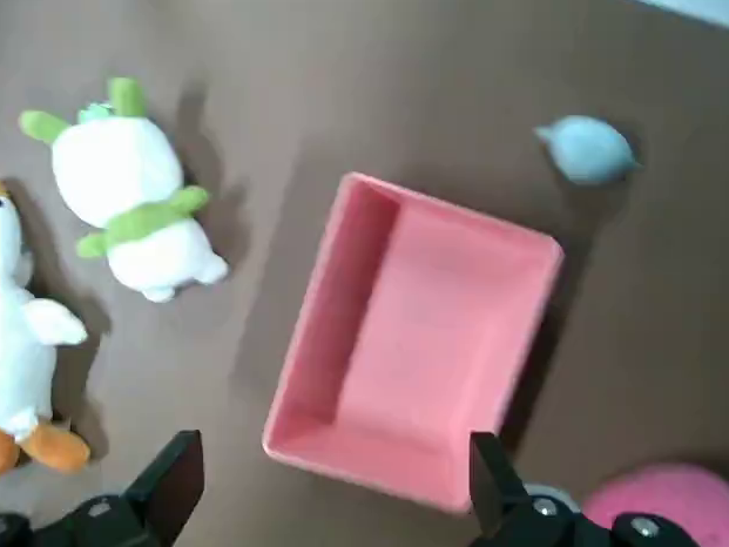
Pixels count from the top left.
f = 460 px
Determine whether the spot at (88, 262) is located at a distance greater than 9in from the camera.
Answer:
yes
Determine whether the spot at (351, 113) is located at a distance greater than 17in from the camera.
Answer:
yes
Determine whether the spot at (719, 180) is located at a distance greater than 9.6in from the camera.
Answer:
yes
Determine whether the spot at (269, 526) is located at a distance greater than 59in from the camera.
Answer:
no
Determine whether the spot at (484, 116) is located at a distance greater than 10in from the camera.
Answer:
yes
